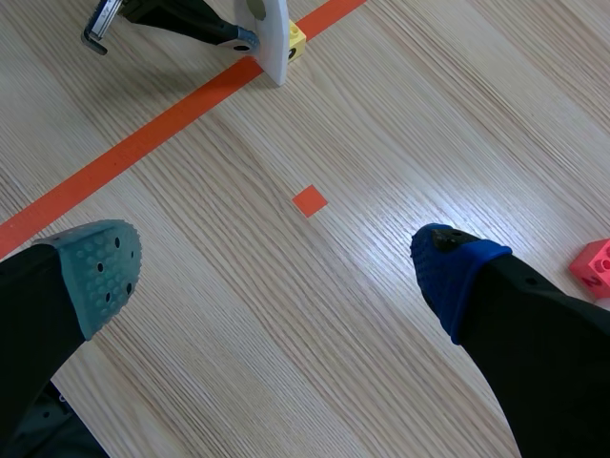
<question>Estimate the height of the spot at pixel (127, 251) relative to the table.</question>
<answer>15.5 cm</answer>
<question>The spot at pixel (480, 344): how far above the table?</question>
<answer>17.8 cm</answer>
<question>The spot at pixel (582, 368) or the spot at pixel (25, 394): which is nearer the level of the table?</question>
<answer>the spot at pixel (25, 394)</answer>
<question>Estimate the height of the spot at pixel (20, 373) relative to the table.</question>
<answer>18.1 cm</answer>
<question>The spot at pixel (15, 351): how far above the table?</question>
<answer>18.3 cm</answer>
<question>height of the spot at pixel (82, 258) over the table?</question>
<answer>17.1 cm</answer>
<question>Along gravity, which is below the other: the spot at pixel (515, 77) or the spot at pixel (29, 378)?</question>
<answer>the spot at pixel (515, 77)</answer>
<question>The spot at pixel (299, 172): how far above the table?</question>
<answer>0.0 cm</answer>
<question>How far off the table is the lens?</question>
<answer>26.5 cm</answer>
